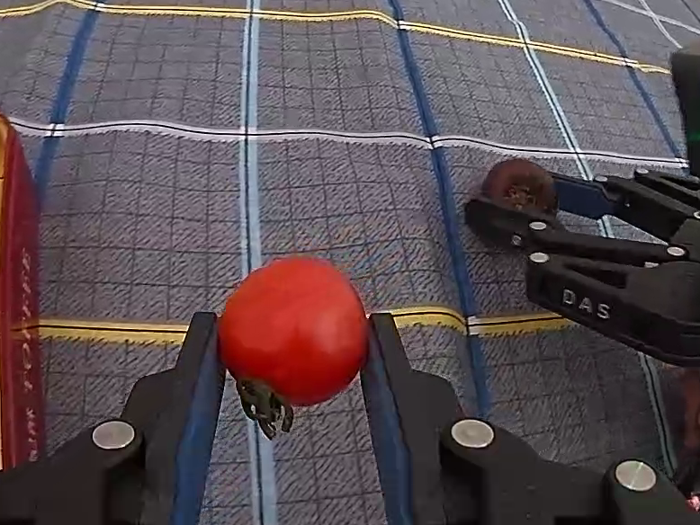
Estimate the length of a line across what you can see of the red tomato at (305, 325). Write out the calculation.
Actual size ≈ 3.0 cm
Edges: (234, 377), (356, 289)
Size in pixels = √((356 - 234)² + (377 - 289)²) = 150 px
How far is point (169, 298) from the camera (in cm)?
22.5
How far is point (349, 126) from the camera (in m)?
0.300
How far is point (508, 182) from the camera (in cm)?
25.7
